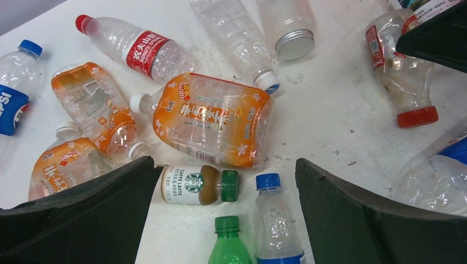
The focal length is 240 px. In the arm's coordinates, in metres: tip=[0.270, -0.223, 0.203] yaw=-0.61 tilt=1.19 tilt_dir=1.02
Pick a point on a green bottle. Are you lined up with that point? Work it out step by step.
Green bottle: at (229, 253)
Where the gripper would land if lowered straight down: (249, 188)
Offset right in the picture ≈ -0.021 m
Offset up in the picture ≈ -0.077 m
Picture right, in the arm's axes = (cos(yaw), sin(yaw)) = (cos(-0.61), sin(-0.61)) = (0.820, -0.573)
Picture up, in the arm's axes = (-sin(yaw), cos(yaw)) = (0.573, 0.820)
Move = offset right × picture right + offset up × picture up = -0.021 × (0.820, -0.573) + (-0.077) × (0.573, 0.820) = (-0.061, -0.051) m
New position = tip + move = (0.270, -0.223) + (-0.061, -0.051) = (0.209, -0.274) m
Length of the move = √((-0.061)² + (-0.051)²) = 0.080 m
Lined up (within 0.02 m)? 0.080 ≥ 0.02, so no
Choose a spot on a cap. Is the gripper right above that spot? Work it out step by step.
Cap: at (417, 117)
Where the gripper would land if lowered straight down: (249, 188)
Offset right in the picture ≈ 0.207 m
Offset up in the picture ≈ 0.078 m
Picture right, in the arm's axes = (cos(yaw), sin(yaw)) = (cos(-0.61), sin(-0.61)) = (0.820, -0.573)
Picture up, in the arm's axes = (-sin(yaw), cos(yaw)) = (0.573, 0.820)
Move = offset right × picture right + offset up × picture up = 0.207 × (0.820, -0.573) + 0.078 × (0.573, 0.820) = (0.214, -0.055) m
New position = tip + move = (0.270, -0.223) + (0.214, -0.055) = (0.484, -0.278) m
Length of the move = √(0.214² + (-0.055)²) = 0.221 m
Lined up (within 0.02 m)? 0.221 ≥ 0.02, so no
